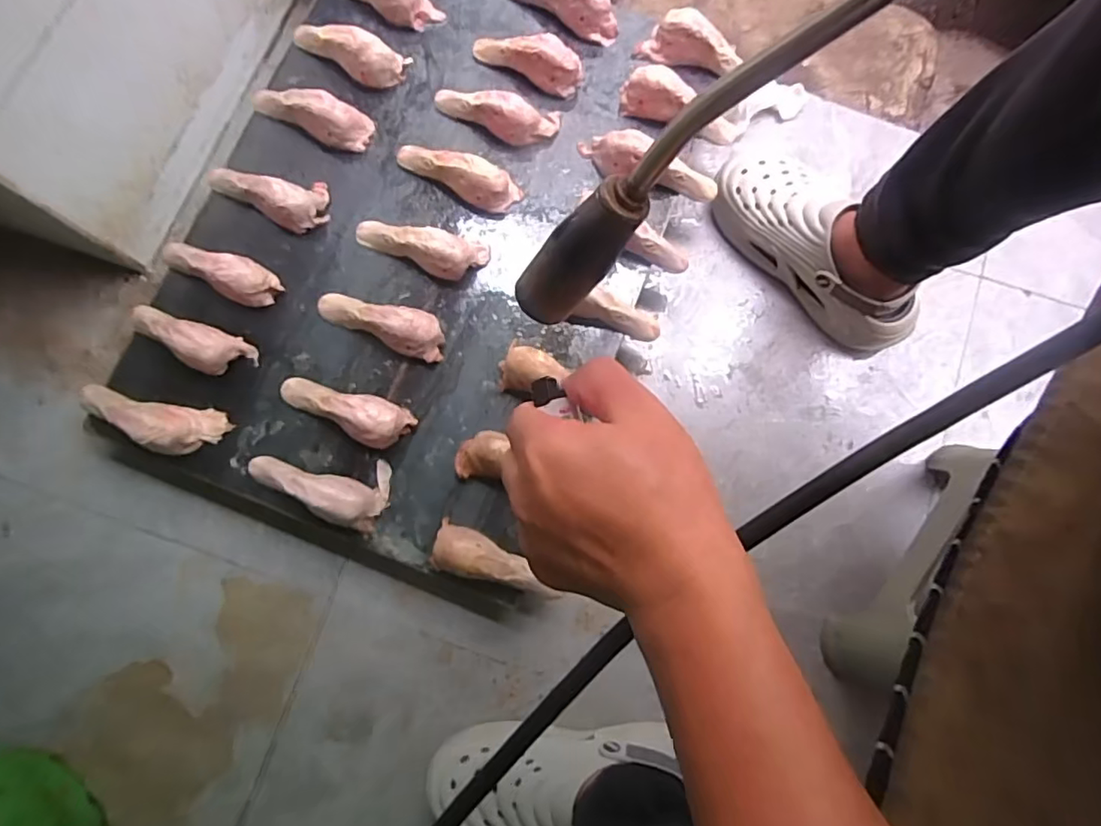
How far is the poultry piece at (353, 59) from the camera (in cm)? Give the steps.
Edges: (300, 25), (399, 83)
True size ≈ 12.9 cm
Size in the image = √((399 − 300)² + (83 − 25)²) = 115 px
Focal length ≈ 590 px
Depth = focal length × true size / size in the image = 590 × 12.9 / 115 = 66.2 cm
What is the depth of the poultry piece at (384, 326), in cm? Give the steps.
Edges: (317, 304), (445, 342)
True size ≈ 13.8 cm
Size in the image = √((445 − 317)² + (342 − 304)²) = 134 px
Depth = focal length × true size / size in the image = 590 × 13.8 / 134 = 60.8 cm
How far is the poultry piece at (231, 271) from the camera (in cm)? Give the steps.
Edges: (167, 245), (275, 302)
True size ≈ 12.8 cm
Size in the image = √((275 − 167)² + (302 − 245)²) = 122 px
Depth = focal length × true size / size in the image = 590 × 12.8 / 122 = 61.9 cm
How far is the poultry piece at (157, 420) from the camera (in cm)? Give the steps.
Edges: (81, 396), (232, 429)
True size ≈ 15.3 cm
Size in the image = √((232 − 81)² + (429 − 396)²) = 155 px
Depth = focal length × true size / size in the image = 590 × 15.3 / 155 = 58.2 cm
